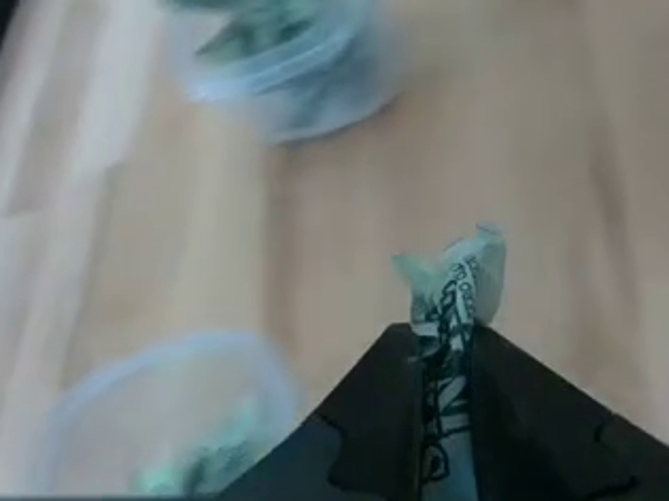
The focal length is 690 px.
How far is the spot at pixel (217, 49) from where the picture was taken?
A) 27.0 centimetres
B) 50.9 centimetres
A
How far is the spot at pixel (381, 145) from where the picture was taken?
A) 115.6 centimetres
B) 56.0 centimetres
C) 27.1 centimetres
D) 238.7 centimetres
C
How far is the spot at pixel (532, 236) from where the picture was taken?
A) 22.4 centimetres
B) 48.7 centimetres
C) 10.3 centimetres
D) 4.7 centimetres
A
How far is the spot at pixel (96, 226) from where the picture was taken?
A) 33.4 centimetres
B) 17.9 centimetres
A
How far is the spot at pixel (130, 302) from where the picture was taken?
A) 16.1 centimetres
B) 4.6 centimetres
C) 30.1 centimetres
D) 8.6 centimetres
C
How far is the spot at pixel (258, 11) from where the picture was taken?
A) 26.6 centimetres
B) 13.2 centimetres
A
